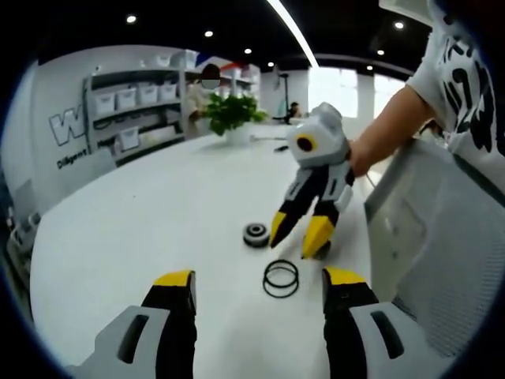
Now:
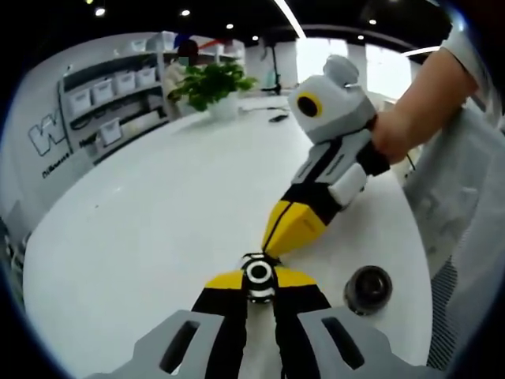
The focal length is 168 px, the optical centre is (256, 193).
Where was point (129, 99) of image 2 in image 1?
[148, 111]
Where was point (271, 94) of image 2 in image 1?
[281, 122]
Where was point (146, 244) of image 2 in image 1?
[185, 219]
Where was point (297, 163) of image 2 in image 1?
[289, 182]
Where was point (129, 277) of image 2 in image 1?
[171, 236]
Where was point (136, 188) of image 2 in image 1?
[170, 188]
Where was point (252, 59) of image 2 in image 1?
[266, 86]
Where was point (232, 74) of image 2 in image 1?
[247, 108]
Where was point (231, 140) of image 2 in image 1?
[244, 163]
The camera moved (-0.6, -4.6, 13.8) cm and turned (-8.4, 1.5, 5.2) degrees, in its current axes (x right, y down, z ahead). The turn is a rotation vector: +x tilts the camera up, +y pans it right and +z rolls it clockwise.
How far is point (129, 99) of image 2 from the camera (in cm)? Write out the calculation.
Match in image 1: (148, 111)
Lens distortion: too large to triangulate
Estimated depth ≈ 157.2 cm
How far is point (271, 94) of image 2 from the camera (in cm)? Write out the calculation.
Match in image 1: (281, 122)
Lens distortion: too large to triangulate
Estimated depth ≈ 183.4 cm
